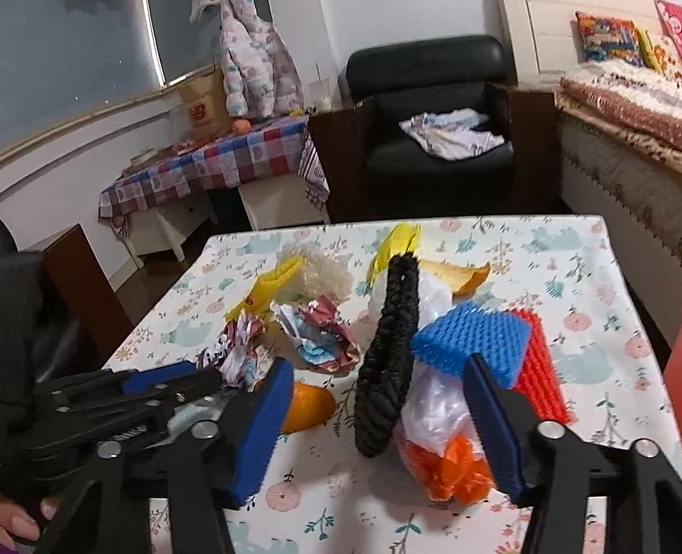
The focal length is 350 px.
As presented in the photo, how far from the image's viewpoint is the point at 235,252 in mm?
467

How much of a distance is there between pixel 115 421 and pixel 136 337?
0.262 meters

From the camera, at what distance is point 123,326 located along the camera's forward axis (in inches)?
38.38

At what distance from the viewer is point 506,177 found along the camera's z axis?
1.124 meters

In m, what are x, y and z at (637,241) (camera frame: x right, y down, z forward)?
(0.740, -0.089, 0.641)

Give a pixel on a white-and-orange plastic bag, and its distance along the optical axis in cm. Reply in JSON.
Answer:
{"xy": [440, 431], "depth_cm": 13.7}

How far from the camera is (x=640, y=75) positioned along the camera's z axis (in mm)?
833

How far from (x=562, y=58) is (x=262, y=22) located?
5.040 feet

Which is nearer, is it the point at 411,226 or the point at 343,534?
the point at 343,534

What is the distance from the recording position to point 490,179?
44.89 inches

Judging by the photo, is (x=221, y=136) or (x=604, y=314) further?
(x=221, y=136)

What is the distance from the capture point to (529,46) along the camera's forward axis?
50.06 inches

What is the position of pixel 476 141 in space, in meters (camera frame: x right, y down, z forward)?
(0.481, -0.492, 1.121)

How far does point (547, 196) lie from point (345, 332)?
1.243 m

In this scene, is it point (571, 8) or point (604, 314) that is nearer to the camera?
point (604, 314)

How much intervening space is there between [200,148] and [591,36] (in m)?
1.987

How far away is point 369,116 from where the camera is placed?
52.33 inches

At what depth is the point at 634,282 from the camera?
2.201ft
